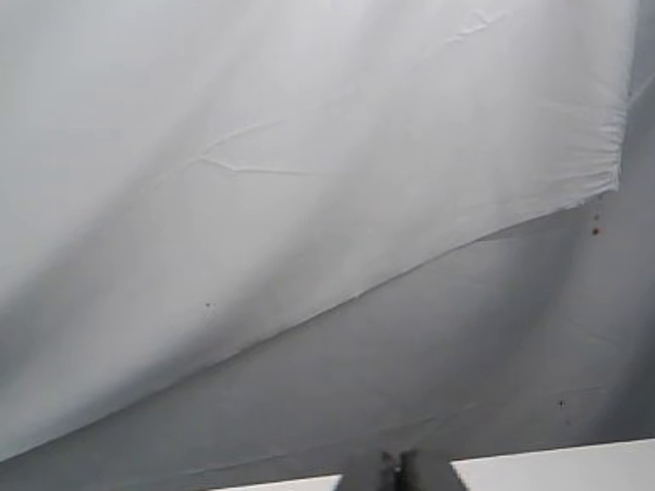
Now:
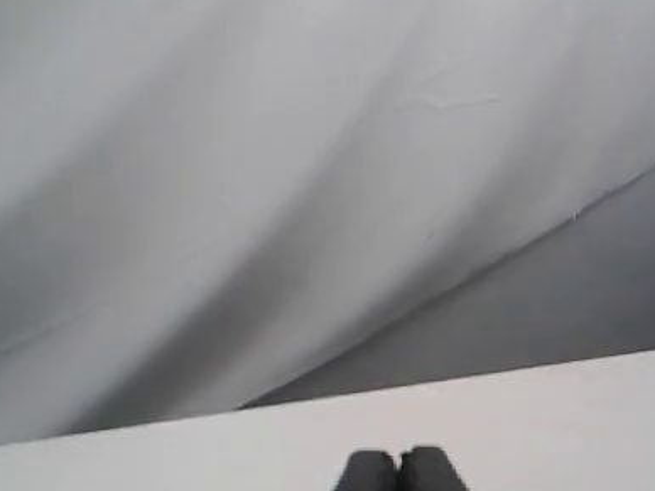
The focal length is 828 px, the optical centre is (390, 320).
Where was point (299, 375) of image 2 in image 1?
[37, 445]
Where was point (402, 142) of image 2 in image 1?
[185, 207]
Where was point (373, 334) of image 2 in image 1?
[133, 403]
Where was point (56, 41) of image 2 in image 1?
out of view
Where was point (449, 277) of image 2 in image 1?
[223, 349]
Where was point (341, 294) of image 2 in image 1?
[100, 360]
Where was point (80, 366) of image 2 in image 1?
out of view
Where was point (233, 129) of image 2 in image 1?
out of view
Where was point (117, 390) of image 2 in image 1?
out of view
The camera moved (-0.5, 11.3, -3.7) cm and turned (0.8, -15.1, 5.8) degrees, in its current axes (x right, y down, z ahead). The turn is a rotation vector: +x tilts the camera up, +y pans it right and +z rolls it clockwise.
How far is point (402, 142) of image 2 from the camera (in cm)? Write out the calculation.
Match in image 1: (185, 207)
Lens distortion: small
Corrected for the turn = (185, 207) rotated by (-0.8, 15.1, -5.8) degrees = (398, 232)
Shift in y = 232 - 142 = 90 px
Pixels from centre = 232 - 320 = -88 px
Depth = (focal length · move down - pixels from centre · move ahead) / shift = (828 · 11.3 - (-88) · (-3.7)) / 90 = (9356.4 - 325.6) / 90 = 9030.8 / 90 = 100.3 cm
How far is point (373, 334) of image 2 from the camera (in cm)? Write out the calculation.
Match in image 1: (133, 403)
Lens distortion: small
Corrected for the turn = (133, 403) rotated by (-0.8, 15.1, -5.8) degrees = (368, 425)
Shift in y = 425 - 334 = 91 px
Pixels from centre = 425 - 320 = 105 px
Depth = (focal length · move down - pixels from centre · move ahead) / shift = (828 · 11.3 - 105 · (-3.7)) / 91 = (9356.4 - (-388.5)) / 91 = 9744.9 / 91 = 107.1 cm
